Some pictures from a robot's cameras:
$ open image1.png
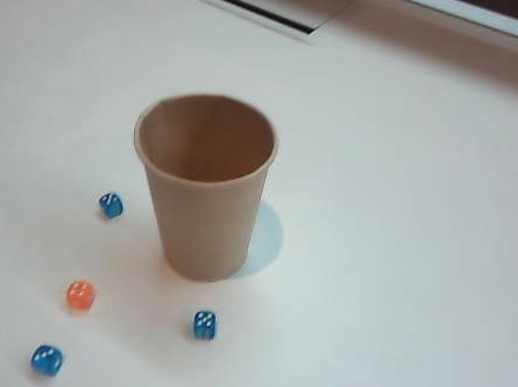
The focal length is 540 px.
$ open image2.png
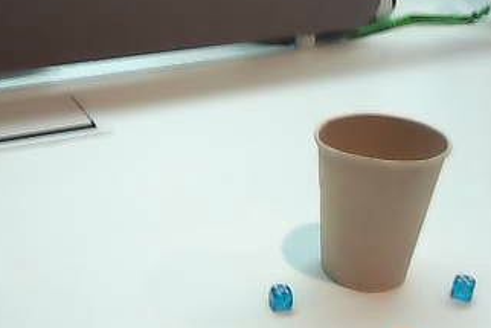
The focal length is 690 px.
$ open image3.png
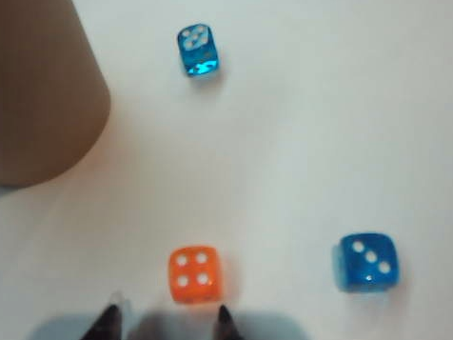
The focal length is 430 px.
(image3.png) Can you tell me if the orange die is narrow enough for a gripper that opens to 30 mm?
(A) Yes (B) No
(A)
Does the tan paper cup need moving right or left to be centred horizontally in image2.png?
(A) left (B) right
(A)
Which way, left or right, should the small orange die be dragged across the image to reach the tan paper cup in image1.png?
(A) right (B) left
(A)
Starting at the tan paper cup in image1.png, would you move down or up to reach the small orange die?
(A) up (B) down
(B)
